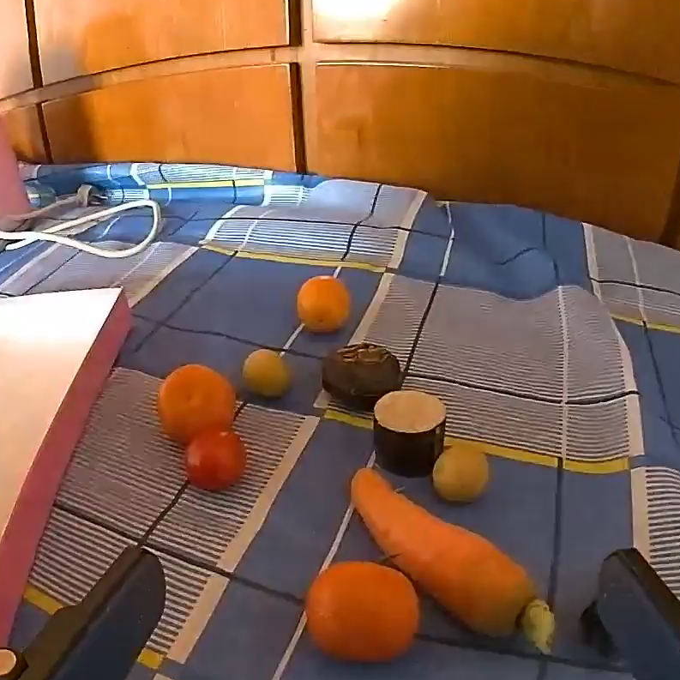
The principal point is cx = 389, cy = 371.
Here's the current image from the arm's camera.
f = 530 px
Q1. Estimate the camera-relative 3D coordinates of the carrot. Units: centimetres. Axes: x right, y forward, z up.
A1. (2.9, 18.5, -6.3)

